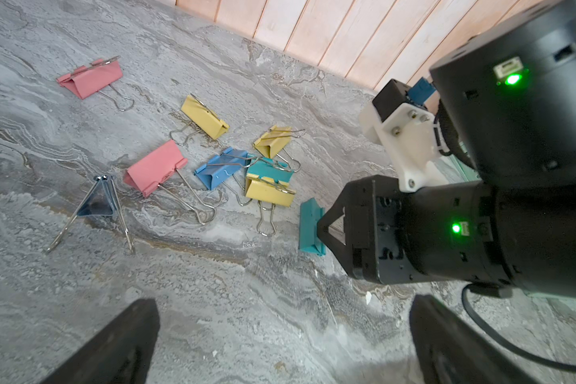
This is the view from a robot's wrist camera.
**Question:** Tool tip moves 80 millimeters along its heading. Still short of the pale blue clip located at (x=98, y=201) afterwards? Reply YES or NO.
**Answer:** YES

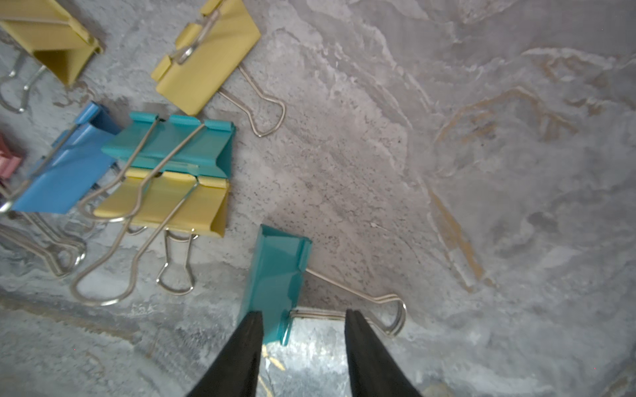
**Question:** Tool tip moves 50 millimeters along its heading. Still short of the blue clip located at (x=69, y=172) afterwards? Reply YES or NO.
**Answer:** NO

